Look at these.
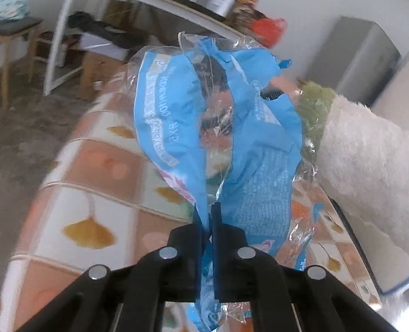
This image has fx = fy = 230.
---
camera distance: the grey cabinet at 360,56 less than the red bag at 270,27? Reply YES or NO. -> NO
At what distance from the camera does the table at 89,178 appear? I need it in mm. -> 255 millimeters
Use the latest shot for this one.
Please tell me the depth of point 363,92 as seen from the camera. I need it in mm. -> 1770 millimeters
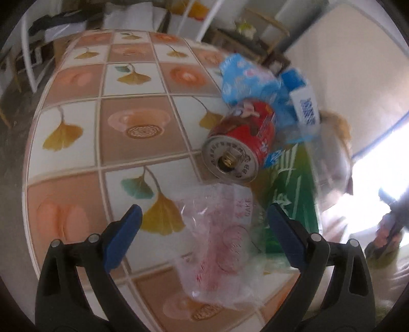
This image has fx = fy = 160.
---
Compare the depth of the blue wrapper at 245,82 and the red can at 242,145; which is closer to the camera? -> the red can
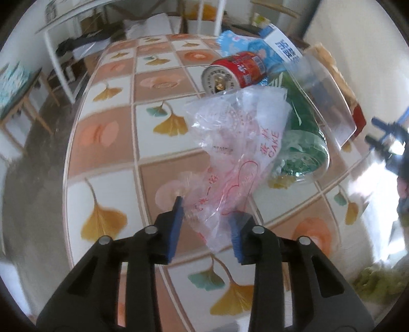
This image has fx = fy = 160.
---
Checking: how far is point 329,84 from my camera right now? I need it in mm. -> 159 millimeters
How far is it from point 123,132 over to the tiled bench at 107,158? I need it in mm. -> 42 millimeters
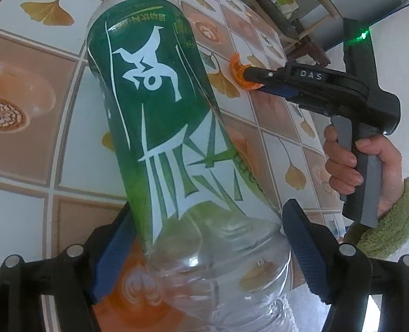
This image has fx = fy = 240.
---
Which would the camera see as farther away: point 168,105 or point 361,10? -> point 361,10
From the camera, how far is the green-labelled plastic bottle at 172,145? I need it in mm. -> 103 millimeters
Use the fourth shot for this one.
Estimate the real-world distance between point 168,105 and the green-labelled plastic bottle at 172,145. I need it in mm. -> 19 millimeters
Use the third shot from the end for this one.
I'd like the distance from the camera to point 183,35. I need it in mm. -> 1255 millimeters
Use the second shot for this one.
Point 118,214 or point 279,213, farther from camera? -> point 118,214
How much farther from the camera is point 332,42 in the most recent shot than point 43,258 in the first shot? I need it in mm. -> 1577 millimeters
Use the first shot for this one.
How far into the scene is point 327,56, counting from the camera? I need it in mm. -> 1951 millimeters
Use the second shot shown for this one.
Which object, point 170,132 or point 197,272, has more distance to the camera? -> point 170,132
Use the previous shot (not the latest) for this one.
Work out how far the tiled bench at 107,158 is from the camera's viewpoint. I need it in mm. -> 164 millimeters
